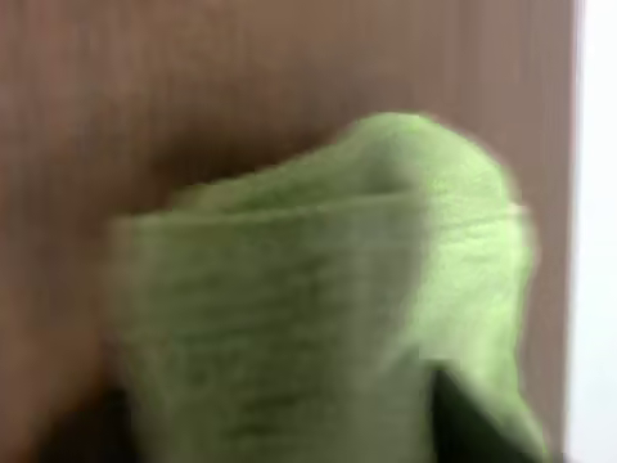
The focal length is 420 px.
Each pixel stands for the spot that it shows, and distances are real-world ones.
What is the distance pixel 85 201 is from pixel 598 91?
0.279 metres

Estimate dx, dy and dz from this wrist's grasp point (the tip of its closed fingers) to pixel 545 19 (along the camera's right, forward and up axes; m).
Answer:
(0.109, 0.098, 0.137)

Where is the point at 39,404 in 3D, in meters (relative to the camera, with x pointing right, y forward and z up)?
(-0.044, 0.072, -0.028)

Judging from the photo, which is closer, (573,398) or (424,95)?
(424,95)

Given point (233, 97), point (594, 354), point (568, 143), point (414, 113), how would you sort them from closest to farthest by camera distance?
point (233, 97)
point (414, 113)
point (568, 143)
point (594, 354)

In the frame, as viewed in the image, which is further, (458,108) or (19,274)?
(458,108)

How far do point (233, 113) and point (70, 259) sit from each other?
4.1 cm

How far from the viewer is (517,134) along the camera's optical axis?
0.596ft

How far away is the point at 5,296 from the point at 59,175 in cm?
2.0

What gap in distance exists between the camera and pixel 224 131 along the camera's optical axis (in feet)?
0.284

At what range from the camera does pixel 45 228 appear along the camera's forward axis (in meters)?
0.069

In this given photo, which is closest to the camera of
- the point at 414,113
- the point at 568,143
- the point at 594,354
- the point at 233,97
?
the point at 233,97

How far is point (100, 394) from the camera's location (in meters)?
0.075

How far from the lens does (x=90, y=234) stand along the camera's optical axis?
72 mm

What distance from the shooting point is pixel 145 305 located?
0.075 m

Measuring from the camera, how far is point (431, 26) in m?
0.135

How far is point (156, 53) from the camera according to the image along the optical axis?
0.078 meters

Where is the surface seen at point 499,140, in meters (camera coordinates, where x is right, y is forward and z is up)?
(0.080, 0.168, 0.038)

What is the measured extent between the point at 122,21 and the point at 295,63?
40 mm

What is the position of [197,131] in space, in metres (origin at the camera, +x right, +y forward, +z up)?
(-0.021, 0.083, 0.019)

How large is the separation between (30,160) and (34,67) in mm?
14

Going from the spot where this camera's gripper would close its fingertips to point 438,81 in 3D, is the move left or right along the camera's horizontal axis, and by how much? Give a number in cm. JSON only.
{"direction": "right", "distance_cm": 3.8}

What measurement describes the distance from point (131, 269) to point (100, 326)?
1.1 cm

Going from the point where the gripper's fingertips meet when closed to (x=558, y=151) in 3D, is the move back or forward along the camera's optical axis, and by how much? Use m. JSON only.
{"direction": "forward", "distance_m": 0.121}

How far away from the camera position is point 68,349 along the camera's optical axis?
0.072 metres

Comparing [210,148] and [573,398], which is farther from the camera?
[573,398]

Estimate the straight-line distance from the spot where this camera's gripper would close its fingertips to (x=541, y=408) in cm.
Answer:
19.8
